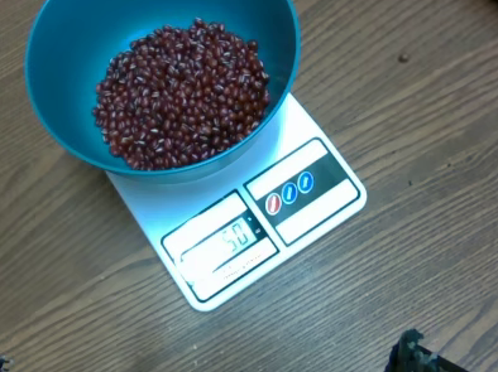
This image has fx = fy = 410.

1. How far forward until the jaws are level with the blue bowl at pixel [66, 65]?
Looks like 233 mm.
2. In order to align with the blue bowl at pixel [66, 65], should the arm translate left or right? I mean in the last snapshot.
Left, no doubt.
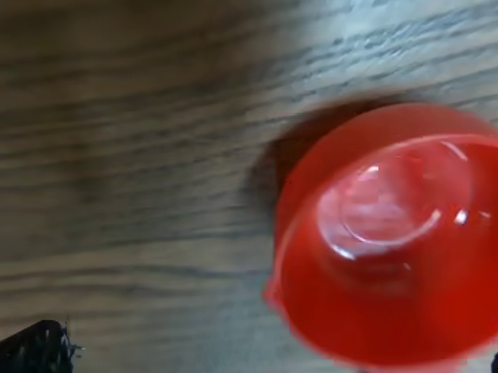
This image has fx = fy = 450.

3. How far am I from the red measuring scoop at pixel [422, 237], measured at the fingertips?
51 mm in a straight line.
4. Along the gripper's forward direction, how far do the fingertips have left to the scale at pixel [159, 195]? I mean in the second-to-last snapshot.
That'd be 211 mm.
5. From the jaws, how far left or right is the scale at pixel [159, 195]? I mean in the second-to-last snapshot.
Probably 29 mm to the left.
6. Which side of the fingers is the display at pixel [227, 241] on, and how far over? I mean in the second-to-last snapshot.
Something like 21 mm to the right.
